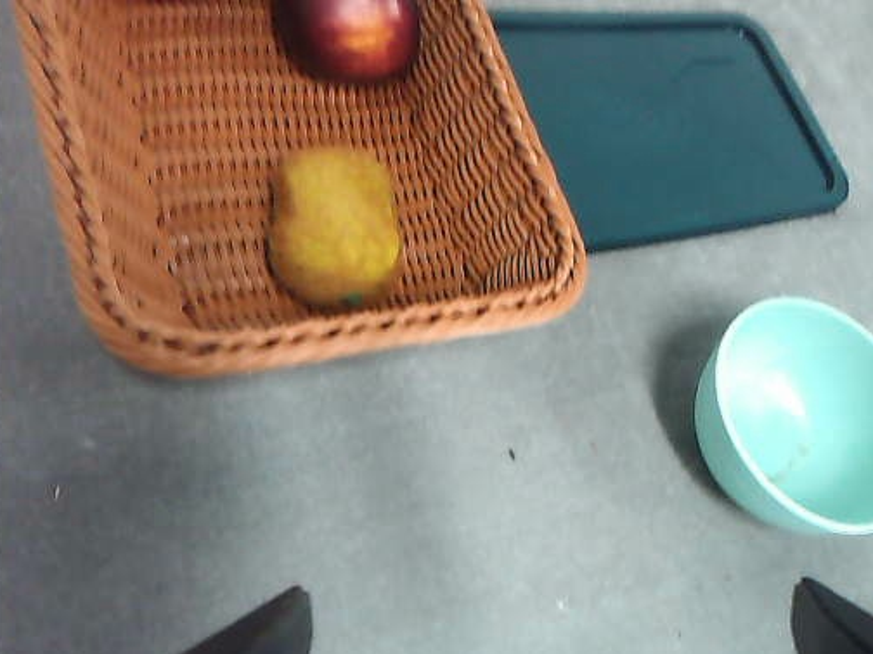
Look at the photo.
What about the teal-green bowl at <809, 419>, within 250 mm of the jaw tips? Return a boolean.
False
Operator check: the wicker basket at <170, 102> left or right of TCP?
Left.
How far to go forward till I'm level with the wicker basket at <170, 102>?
Around 0.282 m.
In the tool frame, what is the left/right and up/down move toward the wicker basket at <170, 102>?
0.176 m to the left, 0.079 m up.
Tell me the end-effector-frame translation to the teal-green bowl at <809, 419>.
0.143 m to the right, 0.087 m down, 0.312 m forward.
